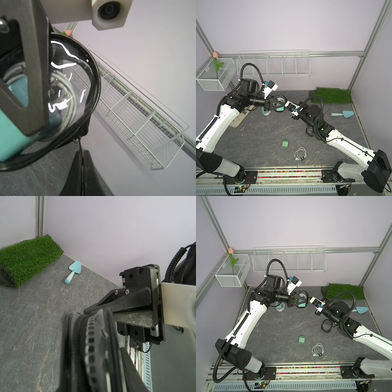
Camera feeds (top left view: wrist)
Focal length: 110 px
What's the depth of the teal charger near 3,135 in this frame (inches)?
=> Depth: 2.7 inches.
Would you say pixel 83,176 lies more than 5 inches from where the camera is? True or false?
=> False
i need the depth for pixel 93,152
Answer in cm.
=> Depth: 59.7 centimetres.
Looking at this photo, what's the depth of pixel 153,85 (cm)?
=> Roughly 48.7 centimetres.
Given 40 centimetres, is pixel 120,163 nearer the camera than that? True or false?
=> False
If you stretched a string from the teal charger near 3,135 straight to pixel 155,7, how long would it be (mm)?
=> They're about 638 millimetres apart.
